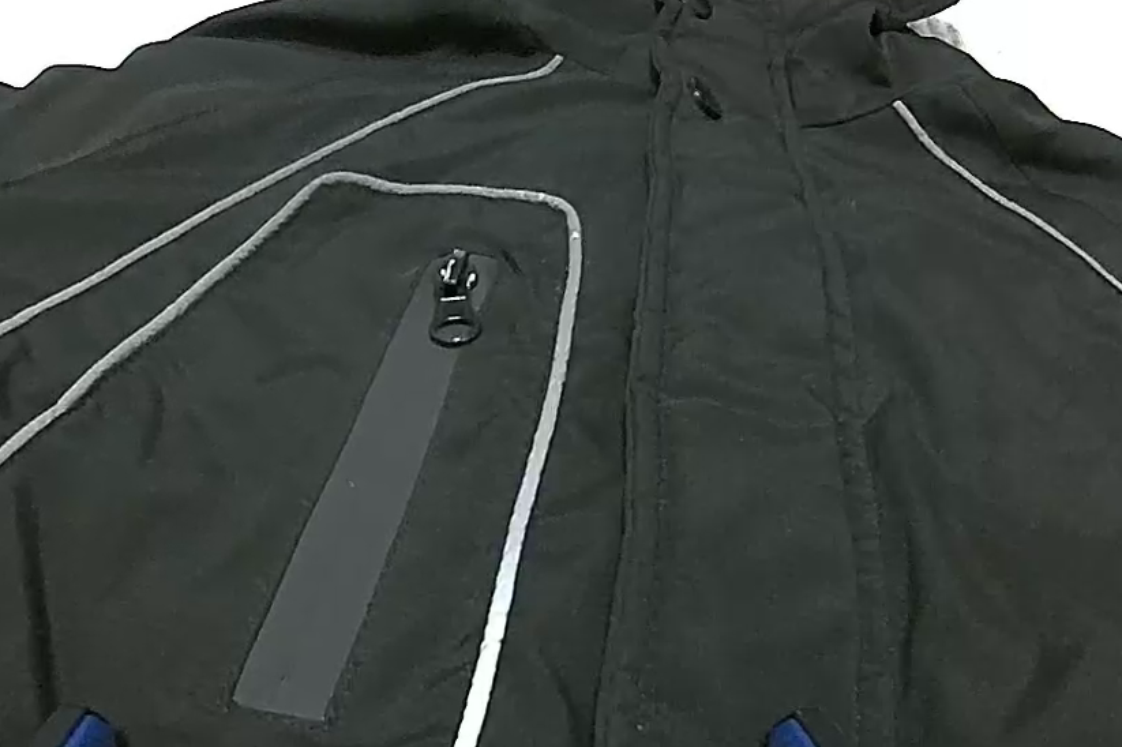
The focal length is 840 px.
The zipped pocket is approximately 1.4 centimetres in width.
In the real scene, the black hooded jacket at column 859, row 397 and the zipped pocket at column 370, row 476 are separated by 8.9 centimetres, point to point.
